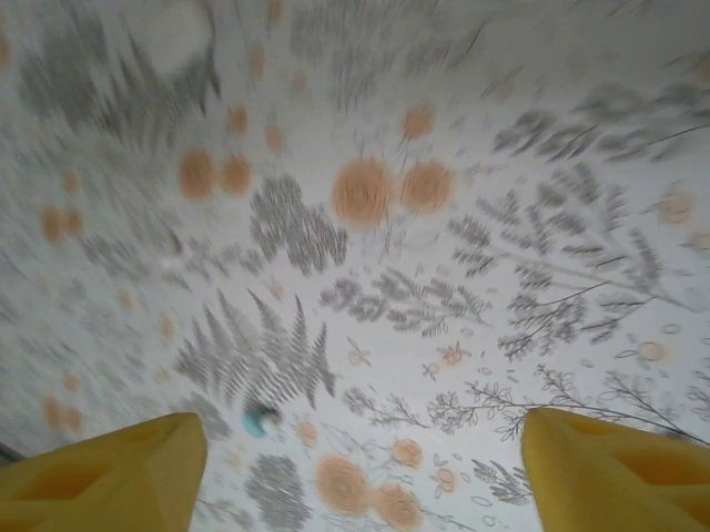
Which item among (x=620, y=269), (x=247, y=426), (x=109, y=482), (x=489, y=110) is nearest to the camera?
(x=109, y=482)

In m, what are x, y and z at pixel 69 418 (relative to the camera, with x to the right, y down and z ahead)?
(-0.301, 0.159, 0.446)

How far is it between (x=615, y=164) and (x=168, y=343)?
344 millimetres

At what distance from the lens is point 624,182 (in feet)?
0.666

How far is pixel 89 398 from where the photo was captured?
427 mm

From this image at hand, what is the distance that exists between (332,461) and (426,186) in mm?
192

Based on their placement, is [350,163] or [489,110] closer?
[489,110]

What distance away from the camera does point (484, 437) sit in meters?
0.242

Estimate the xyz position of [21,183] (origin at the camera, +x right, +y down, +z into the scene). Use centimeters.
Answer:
(-36.5, -8.9, 46.4)

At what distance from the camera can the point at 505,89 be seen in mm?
226

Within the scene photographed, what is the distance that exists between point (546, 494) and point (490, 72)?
0.209 meters

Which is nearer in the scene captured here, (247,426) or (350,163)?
(350,163)

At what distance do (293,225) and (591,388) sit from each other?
0.200 m

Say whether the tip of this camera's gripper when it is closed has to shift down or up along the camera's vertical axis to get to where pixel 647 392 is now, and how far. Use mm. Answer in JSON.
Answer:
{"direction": "down", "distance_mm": 25}

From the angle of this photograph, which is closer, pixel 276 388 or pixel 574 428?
pixel 574 428

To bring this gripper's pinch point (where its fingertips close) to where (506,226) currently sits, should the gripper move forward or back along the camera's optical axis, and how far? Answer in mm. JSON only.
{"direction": "forward", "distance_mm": 137}

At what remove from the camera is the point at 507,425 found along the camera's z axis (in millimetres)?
235

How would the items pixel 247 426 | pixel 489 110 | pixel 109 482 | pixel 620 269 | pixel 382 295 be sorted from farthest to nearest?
pixel 247 426 > pixel 382 295 > pixel 489 110 > pixel 620 269 > pixel 109 482

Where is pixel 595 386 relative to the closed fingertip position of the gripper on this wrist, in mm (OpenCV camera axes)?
(117, 25, 121)

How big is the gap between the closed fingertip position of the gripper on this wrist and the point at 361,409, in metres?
0.194

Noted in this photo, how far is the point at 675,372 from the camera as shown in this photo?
19.8cm

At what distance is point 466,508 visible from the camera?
249 mm

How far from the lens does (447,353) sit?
0.817ft

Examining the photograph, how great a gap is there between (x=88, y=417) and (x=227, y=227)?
273mm

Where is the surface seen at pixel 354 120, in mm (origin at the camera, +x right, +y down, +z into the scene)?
(-2, -90, 268)

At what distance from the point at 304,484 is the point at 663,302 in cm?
25.0

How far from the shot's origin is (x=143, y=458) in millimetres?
71
